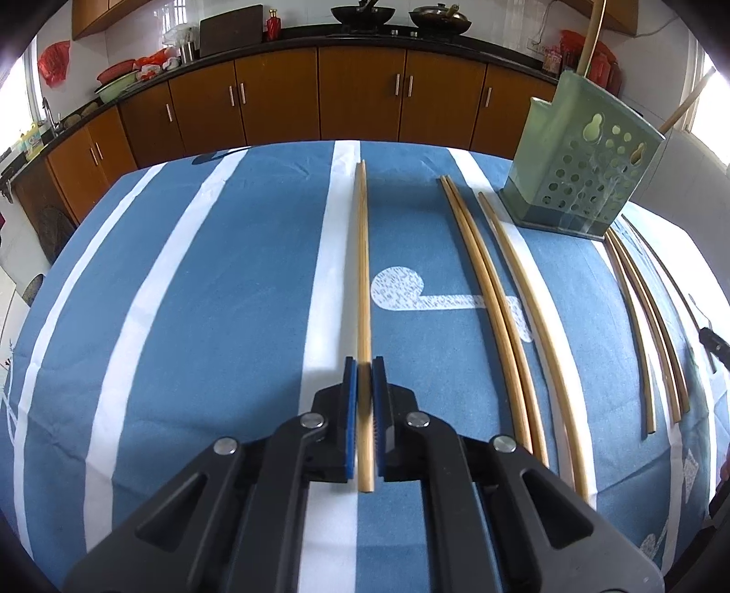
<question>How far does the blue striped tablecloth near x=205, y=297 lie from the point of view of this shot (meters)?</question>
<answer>0.149m</answer>
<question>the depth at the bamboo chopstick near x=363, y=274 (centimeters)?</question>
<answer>15.6cm</answer>
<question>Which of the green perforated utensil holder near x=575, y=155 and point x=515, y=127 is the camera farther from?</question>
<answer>Point x=515, y=127</answer>
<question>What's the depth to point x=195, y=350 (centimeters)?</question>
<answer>12.8cm</answer>
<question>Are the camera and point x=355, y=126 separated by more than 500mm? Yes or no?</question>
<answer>Yes</answer>
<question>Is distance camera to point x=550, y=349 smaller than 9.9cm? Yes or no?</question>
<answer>No</answer>
